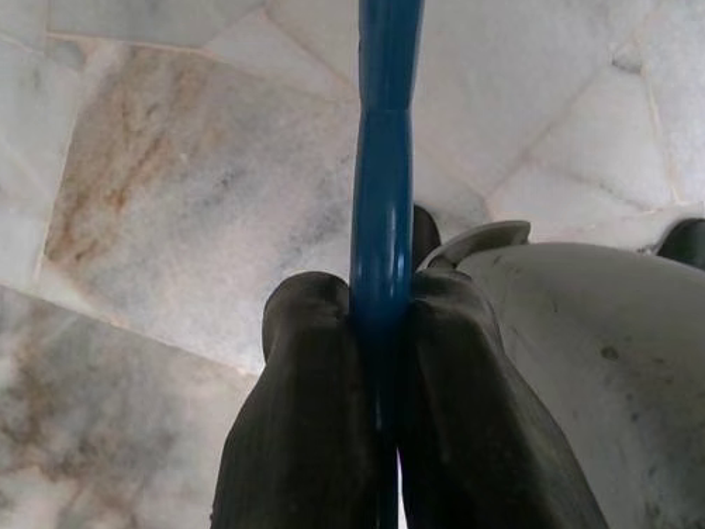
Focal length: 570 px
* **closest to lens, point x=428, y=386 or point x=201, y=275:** point x=428, y=386
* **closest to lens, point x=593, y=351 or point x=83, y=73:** point x=593, y=351
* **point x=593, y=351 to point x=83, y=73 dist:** 0.61 m
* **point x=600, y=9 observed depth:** 0.57 m
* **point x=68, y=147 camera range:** 0.61 m
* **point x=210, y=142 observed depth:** 0.61 m
